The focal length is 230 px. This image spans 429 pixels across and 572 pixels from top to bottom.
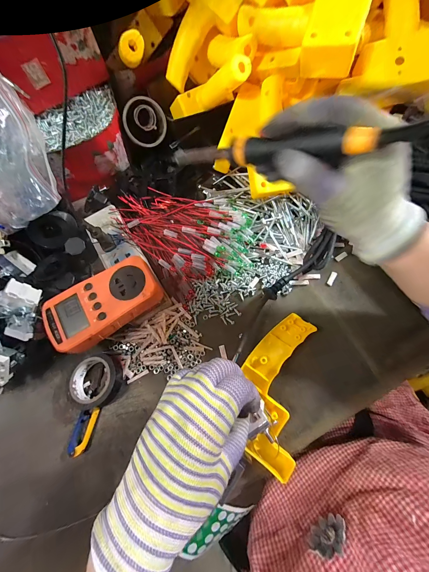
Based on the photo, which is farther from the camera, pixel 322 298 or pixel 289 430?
pixel 322 298

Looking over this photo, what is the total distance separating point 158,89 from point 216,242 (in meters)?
0.31

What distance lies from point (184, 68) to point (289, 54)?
152 mm

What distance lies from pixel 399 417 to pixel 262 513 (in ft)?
0.88

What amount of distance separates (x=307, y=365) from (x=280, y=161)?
23.5 centimetres

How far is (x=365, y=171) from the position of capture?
16.9cm

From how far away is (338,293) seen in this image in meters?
0.32

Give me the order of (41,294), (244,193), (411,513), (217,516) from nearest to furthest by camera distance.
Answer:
(411,513), (217,516), (41,294), (244,193)

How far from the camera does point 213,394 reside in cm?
17.0

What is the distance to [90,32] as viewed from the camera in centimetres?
31.4

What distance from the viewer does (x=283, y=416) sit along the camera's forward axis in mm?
248

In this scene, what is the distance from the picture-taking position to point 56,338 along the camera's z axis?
246 mm

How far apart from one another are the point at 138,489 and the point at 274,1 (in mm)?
542

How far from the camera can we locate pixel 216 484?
6.30 inches

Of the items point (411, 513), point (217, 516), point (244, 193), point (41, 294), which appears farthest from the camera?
point (244, 193)

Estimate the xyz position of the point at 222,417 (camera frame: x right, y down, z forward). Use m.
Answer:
(0.006, 0.092, 0.161)

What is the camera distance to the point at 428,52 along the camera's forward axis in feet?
0.89

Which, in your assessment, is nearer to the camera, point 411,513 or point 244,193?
point 411,513

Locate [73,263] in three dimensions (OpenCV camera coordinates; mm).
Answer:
(-205, -32, 331)

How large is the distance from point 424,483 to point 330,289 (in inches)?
8.04

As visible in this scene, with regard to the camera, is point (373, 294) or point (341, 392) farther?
point (373, 294)

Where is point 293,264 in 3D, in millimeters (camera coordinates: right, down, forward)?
(114, -31, 326)

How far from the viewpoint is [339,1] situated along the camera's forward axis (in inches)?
9.80
